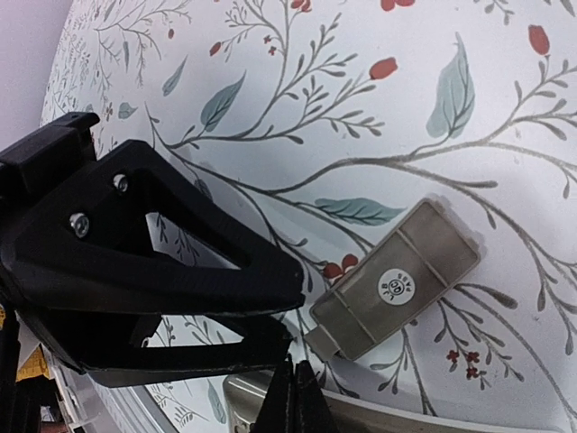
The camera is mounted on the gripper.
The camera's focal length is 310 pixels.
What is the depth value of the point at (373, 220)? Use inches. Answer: 4
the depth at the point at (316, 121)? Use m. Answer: 0.10
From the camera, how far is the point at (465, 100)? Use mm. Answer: 71
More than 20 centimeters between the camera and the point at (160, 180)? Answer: no
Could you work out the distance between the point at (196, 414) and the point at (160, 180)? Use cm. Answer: 15
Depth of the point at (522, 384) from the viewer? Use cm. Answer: 6
